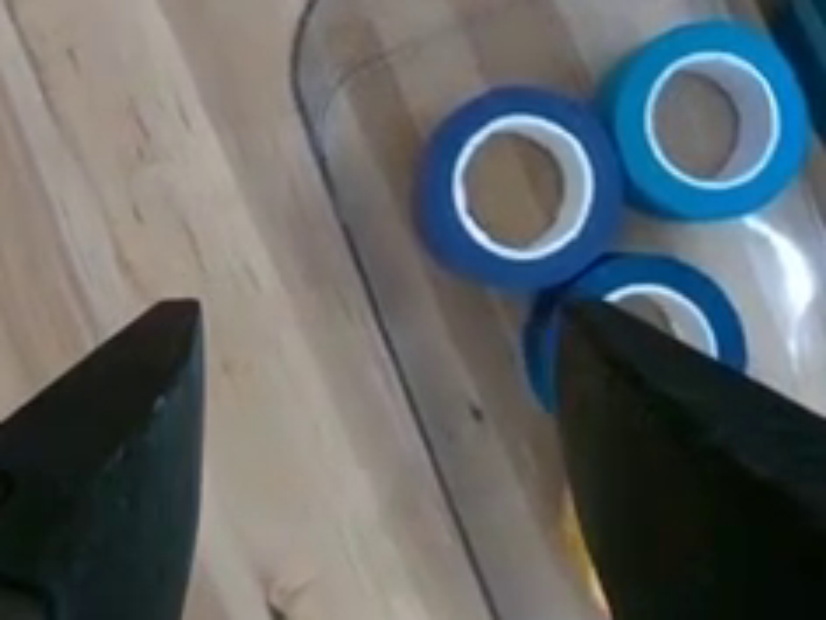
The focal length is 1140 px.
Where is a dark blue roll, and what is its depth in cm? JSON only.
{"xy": [526, 113], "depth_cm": 34.4}
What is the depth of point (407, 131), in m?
0.372
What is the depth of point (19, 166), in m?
0.365
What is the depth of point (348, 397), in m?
0.363
